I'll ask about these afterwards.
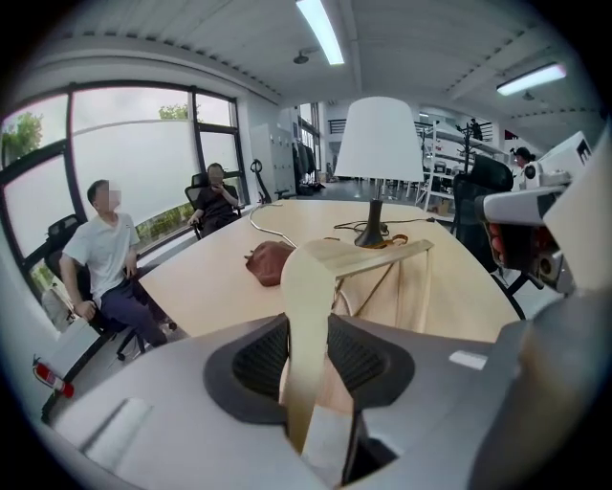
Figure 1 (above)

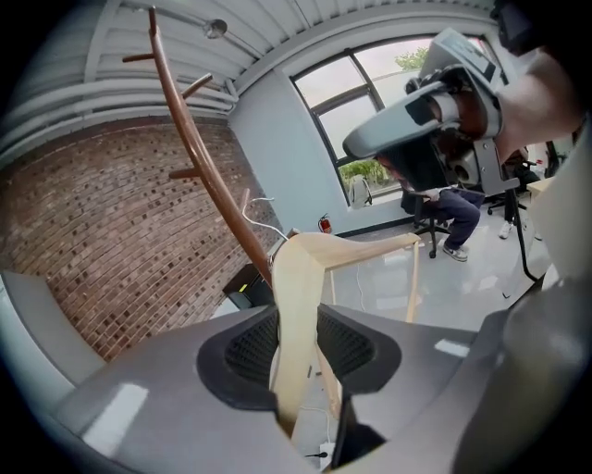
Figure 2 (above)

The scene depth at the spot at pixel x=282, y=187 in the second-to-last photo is 2.73m.
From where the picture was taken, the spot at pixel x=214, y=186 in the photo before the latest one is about 1.40m away.
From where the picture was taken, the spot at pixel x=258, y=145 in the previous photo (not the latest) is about 2.22m away.
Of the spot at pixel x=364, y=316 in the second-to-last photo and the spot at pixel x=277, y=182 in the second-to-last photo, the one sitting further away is the spot at pixel x=277, y=182 in the second-to-last photo.
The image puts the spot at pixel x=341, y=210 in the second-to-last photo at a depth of 0.76m.
